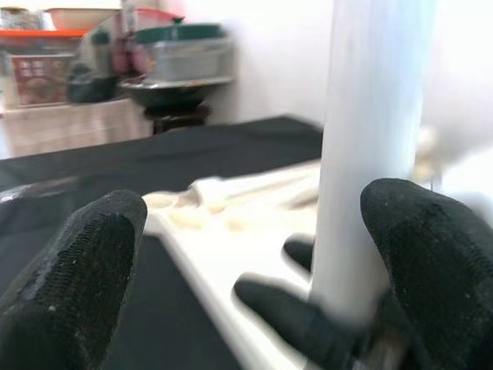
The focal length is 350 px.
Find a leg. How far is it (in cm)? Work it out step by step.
Pixel: (377, 121)
Edges: (324, 130), (416, 137)
Apparent span = √((416 − 324)² + (137 − 130)²) = 92 px
Actual span ≈ 3.1 cm
Distance = focal length × actual span ÷ apparent span = 350 × 3.1 ÷ 92 = 11.8 cm
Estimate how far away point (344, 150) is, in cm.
12.3
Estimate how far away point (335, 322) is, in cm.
14.0
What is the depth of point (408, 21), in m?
0.110
